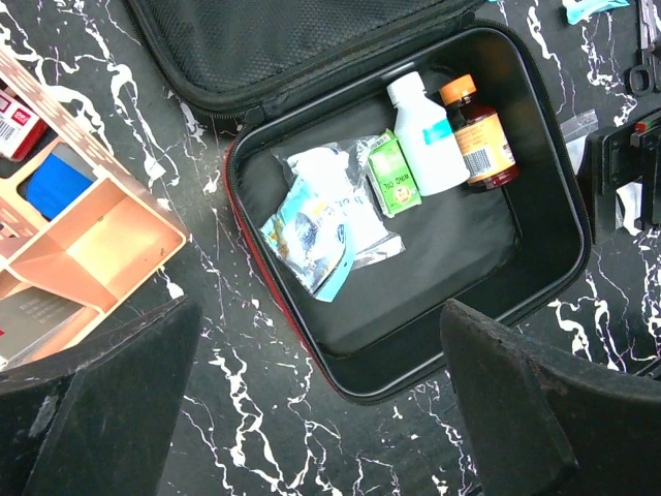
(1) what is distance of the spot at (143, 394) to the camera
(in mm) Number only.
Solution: 102
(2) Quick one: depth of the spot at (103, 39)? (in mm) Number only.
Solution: 317
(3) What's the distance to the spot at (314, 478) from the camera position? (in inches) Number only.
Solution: 15.6
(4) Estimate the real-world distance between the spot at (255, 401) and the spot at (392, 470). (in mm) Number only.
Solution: 166
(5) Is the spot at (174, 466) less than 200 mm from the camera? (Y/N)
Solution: N.
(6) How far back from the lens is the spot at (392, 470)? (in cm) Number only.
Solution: 41.6
